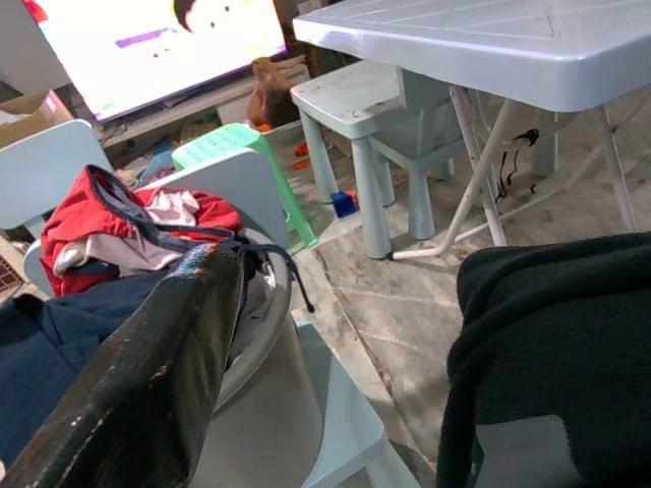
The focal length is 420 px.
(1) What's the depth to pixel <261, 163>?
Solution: About 632 mm
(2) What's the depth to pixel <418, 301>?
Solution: About 1134 mm
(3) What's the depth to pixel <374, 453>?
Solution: About 596 mm
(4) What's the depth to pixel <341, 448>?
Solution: About 590 mm
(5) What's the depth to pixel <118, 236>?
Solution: About 433 mm
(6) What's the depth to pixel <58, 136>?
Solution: About 1087 mm
